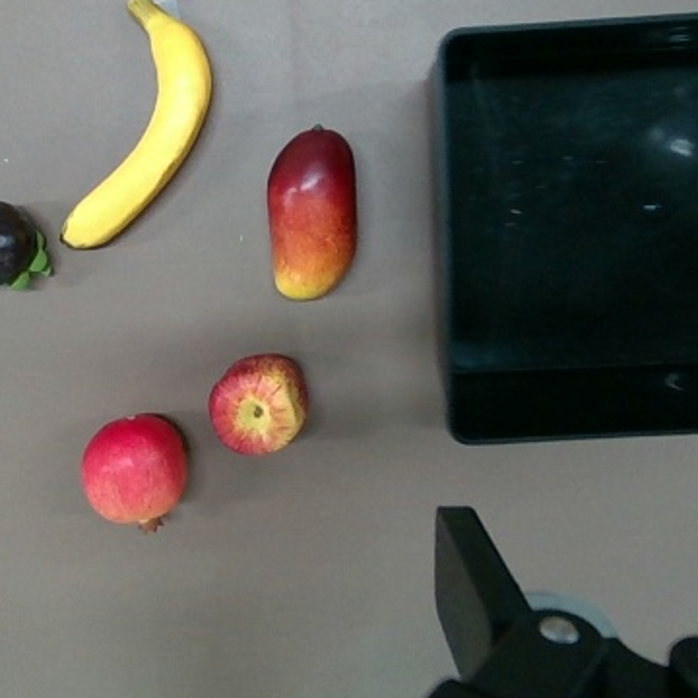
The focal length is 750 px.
Prompt: Would it be wrong to deny that the banana located at (125, 194) is to the right of the apple located at (256, 400), from the camera's perspective?
Response: No.

Prompt: Using only one horizontal arrow key, which one, right or left, walks a crosshair from the banana located at (125, 194) onto the apple located at (256, 400)?
Response: Right.

Prompt: Between saying the box located at (658, 185) is on the photo's right and saying it is on the photo's left, which is accurate, the first or the second?
Response: The first.

